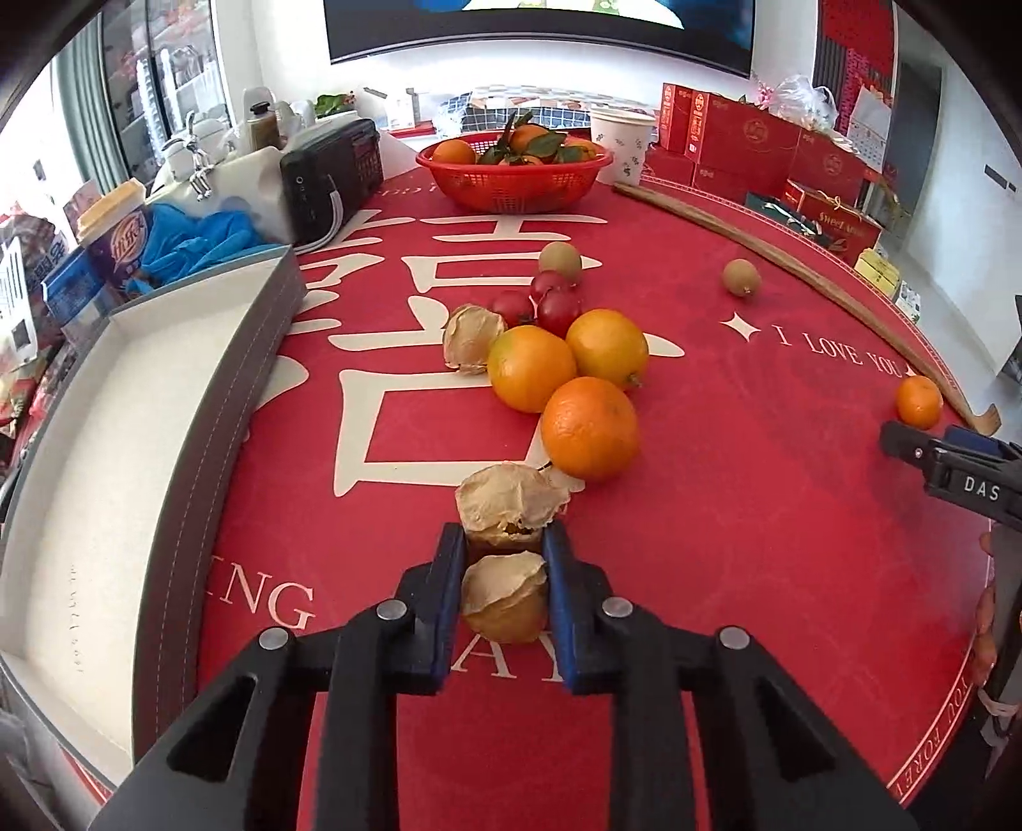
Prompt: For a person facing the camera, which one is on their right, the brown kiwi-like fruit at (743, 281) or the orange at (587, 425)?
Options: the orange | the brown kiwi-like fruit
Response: the orange

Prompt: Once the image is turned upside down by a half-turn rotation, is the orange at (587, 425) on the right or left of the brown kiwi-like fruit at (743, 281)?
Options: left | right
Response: right

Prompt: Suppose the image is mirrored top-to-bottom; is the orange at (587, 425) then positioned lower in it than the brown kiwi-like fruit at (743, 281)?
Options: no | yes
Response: no

